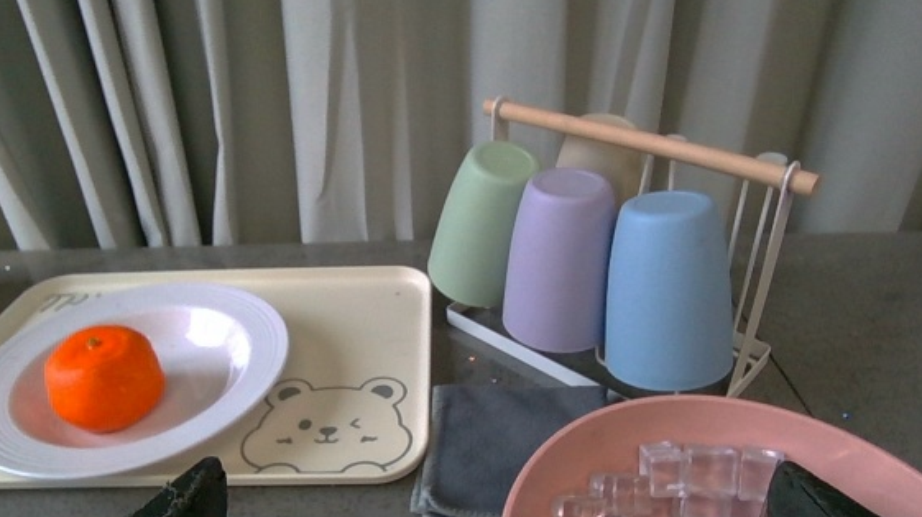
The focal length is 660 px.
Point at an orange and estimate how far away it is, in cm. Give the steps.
Pixel: (106, 381)
Edges: (83, 330), (122, 428)
Size in the image = √((122 − 83)² + (428 − 330)²) = 105 px
Real size ≈ 7.1 cm
Depth = focal length × real size / size in the image = 660 × 7.1 / 105 = 44.6 cm
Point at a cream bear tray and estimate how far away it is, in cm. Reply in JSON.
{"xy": [354, 381], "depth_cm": 49.3}
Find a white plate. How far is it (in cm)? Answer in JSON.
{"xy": [219, 340], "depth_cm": 52.4}
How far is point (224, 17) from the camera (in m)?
0.569
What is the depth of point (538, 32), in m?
0.553
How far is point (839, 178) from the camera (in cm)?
67.0
